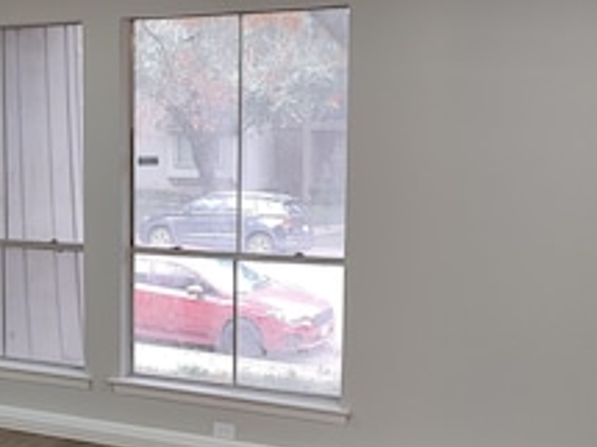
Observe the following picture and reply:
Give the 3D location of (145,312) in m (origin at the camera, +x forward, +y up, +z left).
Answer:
(5.93, -0.47, 0.81)

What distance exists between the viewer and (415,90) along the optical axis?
519 cm

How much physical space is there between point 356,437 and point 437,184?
48.7 inches

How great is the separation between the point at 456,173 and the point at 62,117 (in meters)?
2.15

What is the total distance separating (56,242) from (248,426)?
1.49 meters

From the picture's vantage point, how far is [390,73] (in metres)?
5.22

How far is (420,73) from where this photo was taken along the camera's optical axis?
5.17 metres

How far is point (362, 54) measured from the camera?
526 cm

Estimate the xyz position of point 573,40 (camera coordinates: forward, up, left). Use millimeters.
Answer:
(4945, 746, -1097)

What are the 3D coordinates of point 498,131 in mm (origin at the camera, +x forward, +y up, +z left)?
(5078, 387, -829)

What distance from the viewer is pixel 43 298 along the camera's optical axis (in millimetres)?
6179

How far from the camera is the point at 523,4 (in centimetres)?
500

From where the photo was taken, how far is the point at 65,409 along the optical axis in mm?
6008

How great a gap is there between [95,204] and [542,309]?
2264 millimetres

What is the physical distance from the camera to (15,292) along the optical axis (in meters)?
6.27

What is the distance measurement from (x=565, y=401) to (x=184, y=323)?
6.24 ft

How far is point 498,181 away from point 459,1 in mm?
793

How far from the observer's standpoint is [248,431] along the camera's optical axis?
560cm
